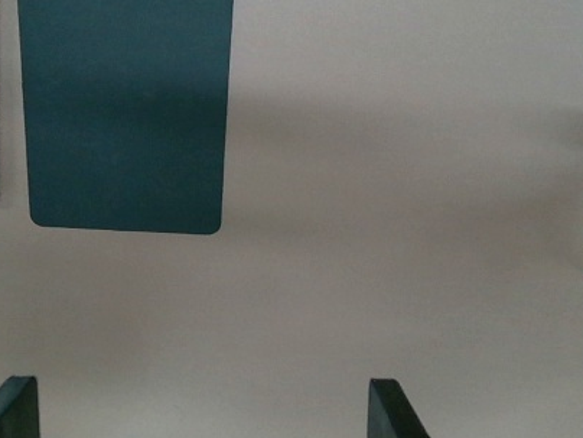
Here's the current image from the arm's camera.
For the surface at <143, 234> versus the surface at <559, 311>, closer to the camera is the surface at <143, 234>.
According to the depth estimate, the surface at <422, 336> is 55.0 cm from the camera.
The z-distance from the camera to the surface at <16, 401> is 13.5 cm.
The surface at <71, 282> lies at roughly 48.8 cm from the camera.
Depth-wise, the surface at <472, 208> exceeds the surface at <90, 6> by 10.3 cm.
